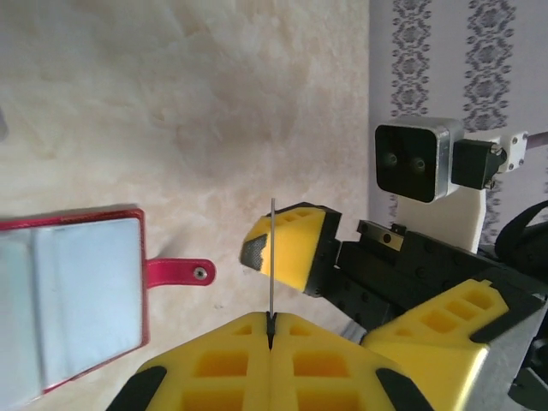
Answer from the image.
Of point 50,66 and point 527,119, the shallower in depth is point 50,66.
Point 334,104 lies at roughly 21.1 inches from the camera.
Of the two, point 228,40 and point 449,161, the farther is point 228,40.
